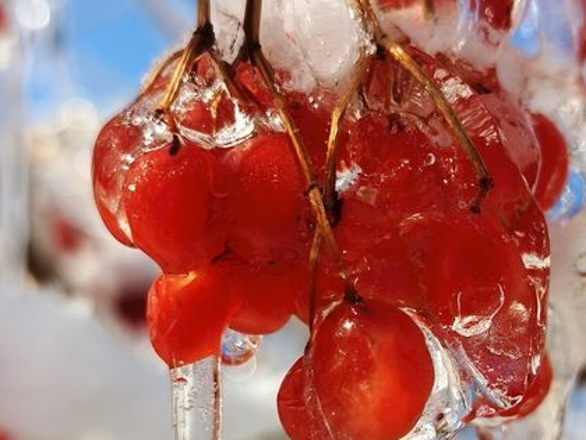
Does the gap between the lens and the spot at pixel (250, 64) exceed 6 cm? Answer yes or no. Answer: Yes
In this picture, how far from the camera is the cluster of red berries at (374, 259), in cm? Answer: Approx. 8.7 cm
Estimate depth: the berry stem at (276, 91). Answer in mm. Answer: Approx. 86 mm
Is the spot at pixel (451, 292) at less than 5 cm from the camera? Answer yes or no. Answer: No
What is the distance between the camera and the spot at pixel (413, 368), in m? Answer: Approx. 0.082 m
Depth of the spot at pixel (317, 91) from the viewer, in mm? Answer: Approx. 89 mm
